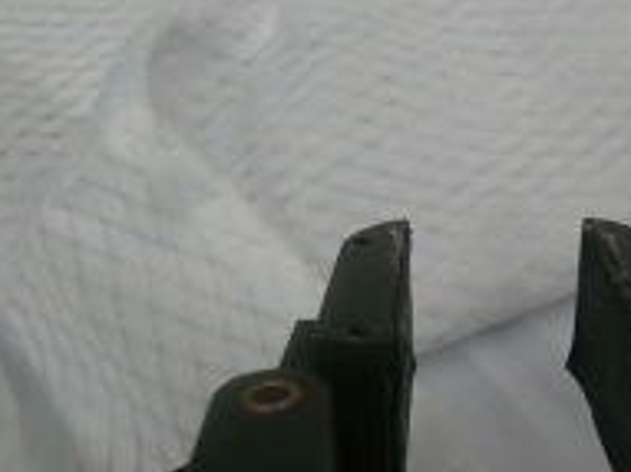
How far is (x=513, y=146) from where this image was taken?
0.518 ft

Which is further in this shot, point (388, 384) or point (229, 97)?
point (229, 97)

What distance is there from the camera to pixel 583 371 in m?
0.094

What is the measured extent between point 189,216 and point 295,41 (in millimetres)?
66

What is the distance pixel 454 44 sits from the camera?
178 millimetres

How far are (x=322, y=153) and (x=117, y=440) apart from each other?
0.249ft

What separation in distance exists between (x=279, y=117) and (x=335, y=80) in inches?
0.65

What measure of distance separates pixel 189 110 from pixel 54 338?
6.5 centimetres

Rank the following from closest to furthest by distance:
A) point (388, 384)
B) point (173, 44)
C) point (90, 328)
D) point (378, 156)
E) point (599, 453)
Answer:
point (388, 384) < point (599, 453) < point (90, 328) < point (378, 156) < point (173, 44)

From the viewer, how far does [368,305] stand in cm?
7.9

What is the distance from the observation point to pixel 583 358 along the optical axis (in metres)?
0.094

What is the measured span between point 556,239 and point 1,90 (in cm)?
15.5

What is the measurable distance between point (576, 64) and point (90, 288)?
117 millimetres

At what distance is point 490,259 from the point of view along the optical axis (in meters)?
0.144

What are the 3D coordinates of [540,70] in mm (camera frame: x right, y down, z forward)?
(54, -40, 167)

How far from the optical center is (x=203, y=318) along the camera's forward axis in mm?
134

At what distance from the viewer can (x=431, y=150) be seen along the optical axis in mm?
164

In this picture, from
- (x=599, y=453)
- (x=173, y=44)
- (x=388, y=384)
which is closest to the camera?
(x=388, y=384)

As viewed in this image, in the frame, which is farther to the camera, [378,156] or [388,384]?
[378,156]

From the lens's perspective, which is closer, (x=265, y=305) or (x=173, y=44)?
(x=265, y=305)

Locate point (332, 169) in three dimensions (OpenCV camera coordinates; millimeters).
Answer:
(4, -15, 168)

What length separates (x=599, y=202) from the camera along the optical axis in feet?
0.476

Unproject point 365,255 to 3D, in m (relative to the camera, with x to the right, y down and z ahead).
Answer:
(0.007, 0.003, 0.091)
